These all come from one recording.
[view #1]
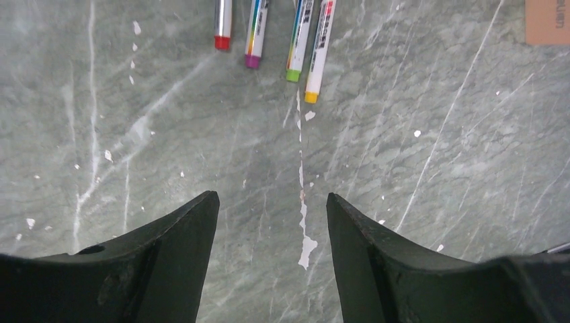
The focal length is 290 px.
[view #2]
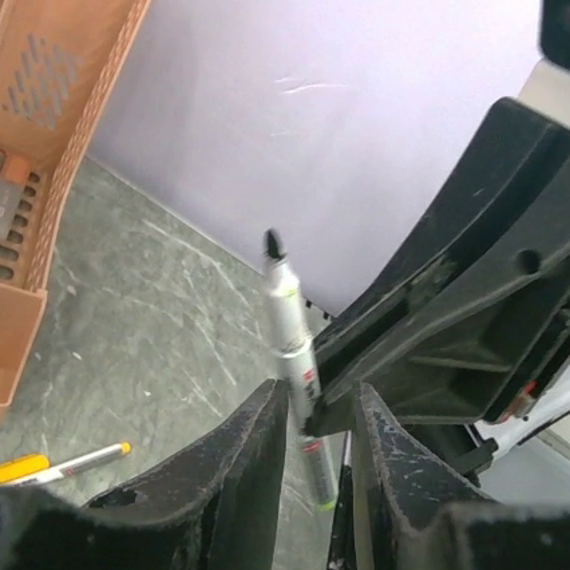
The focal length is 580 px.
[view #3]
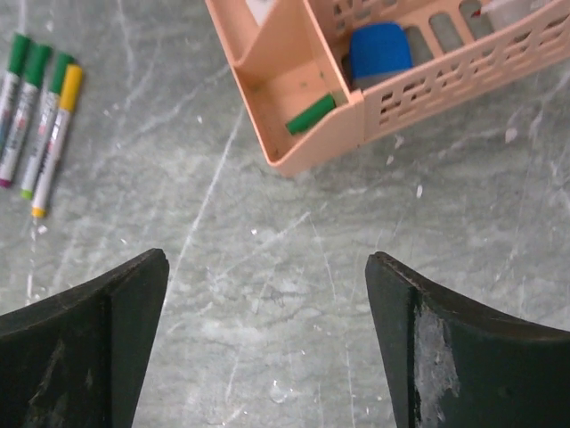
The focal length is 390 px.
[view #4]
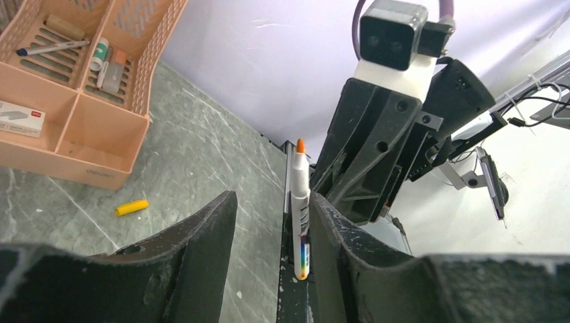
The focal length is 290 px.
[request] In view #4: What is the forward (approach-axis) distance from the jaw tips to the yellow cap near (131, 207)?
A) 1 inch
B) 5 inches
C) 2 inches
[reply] B
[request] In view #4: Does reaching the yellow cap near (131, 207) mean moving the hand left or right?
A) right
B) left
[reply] B
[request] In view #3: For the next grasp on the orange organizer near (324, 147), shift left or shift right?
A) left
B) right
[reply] B
